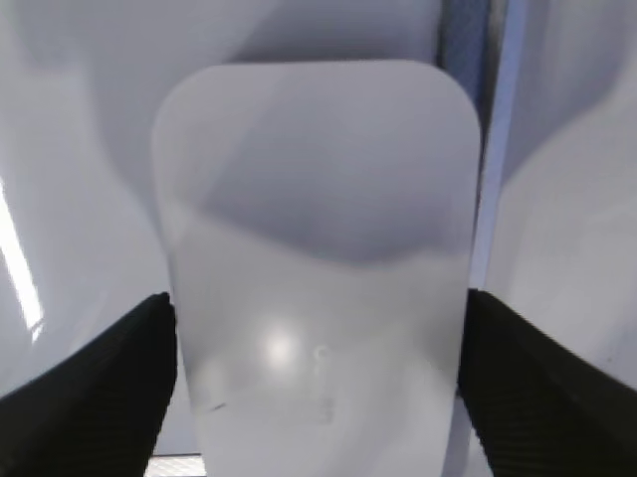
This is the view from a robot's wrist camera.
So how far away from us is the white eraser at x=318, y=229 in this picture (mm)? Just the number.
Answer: 99
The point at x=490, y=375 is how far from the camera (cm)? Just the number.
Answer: 10.3
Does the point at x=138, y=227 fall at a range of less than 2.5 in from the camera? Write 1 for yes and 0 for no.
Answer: 0
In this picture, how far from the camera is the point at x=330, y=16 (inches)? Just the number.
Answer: 4.4
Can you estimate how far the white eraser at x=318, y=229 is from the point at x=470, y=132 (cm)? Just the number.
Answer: 3.5
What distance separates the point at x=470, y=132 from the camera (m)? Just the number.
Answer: 0.093
